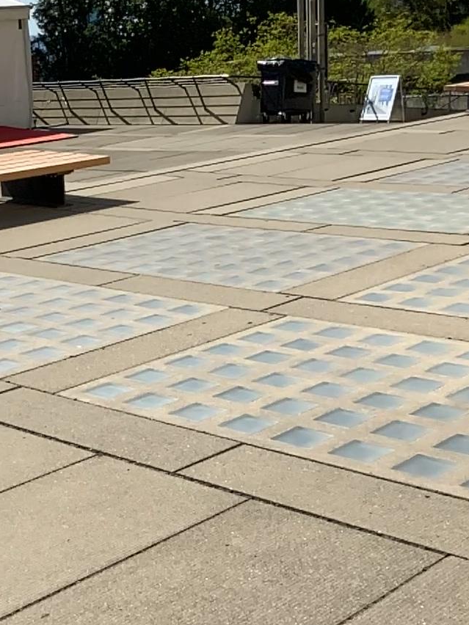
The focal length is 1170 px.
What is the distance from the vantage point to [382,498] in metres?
3.94

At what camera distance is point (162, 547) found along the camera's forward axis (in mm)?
3569

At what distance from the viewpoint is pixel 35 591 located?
328 cm

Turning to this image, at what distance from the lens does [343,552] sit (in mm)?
3506

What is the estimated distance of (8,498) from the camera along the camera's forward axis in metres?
3.99

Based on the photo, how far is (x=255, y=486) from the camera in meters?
4.11
